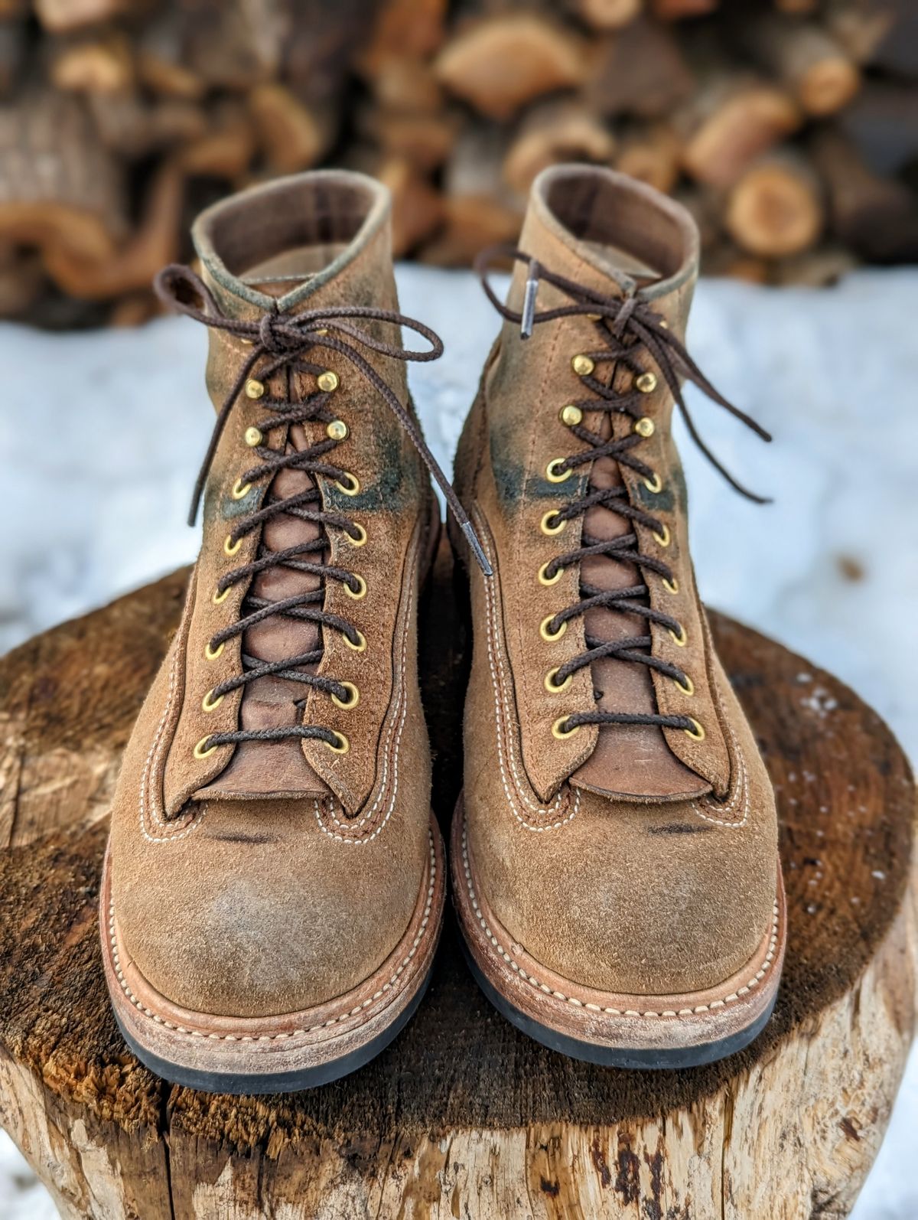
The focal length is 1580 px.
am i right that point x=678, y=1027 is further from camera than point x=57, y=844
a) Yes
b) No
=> b
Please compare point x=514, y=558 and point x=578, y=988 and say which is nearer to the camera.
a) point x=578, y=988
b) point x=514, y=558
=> a
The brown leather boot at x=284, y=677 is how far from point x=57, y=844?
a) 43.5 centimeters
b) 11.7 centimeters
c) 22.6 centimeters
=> b
